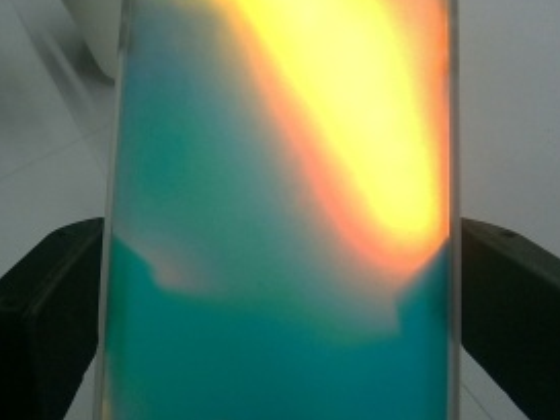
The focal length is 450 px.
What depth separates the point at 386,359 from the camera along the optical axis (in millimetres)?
81

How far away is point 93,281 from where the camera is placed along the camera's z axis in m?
0.078

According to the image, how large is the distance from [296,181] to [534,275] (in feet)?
0.137

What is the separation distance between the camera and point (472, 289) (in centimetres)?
8.8

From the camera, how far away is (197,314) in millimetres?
78

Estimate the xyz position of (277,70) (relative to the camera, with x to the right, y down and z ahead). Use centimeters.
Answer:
(-0.1, -2.6, 8.5)

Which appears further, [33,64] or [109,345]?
[33,64]

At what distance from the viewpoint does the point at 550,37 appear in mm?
311

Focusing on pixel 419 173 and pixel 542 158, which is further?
pixel 542 158

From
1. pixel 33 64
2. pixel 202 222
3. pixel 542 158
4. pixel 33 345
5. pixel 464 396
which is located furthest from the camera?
pixel 33 64

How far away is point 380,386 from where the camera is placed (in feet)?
0.264

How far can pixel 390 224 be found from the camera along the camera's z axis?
84 mm

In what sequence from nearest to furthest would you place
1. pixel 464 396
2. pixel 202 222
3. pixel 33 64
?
pixel 202 222
pixel 464 396
pixel 33 64

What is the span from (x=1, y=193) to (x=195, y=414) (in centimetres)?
25.3

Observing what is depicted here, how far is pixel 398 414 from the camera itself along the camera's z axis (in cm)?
8.0

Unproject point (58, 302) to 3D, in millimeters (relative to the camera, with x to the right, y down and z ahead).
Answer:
(-34, 14, 65)

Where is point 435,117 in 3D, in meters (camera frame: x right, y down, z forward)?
(0.029, -0.018, 0.089)

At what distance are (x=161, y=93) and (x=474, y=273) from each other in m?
0.068

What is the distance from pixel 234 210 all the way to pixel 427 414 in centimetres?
5.0

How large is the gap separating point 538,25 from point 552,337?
0.312 metres

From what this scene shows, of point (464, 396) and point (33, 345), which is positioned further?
point (464, 396)

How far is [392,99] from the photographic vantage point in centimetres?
8.8
